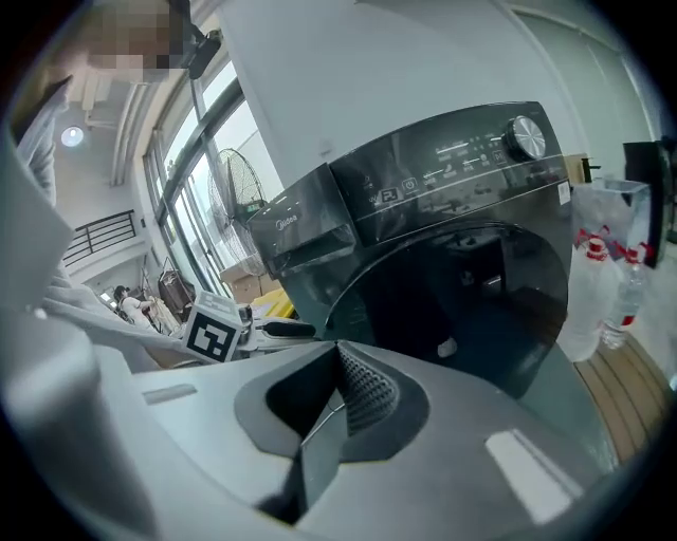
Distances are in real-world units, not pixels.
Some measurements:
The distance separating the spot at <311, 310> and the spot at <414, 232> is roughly 240 mm.
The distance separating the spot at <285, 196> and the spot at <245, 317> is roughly 199 mm.
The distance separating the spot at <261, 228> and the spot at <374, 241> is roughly 202 mm.
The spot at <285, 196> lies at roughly 235 mm from the camera.
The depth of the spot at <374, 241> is 223 mm.
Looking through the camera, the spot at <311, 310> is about 319 mm away.
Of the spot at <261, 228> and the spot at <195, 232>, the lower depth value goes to the spot at <261, 228>.
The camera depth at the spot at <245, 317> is 219 mm.
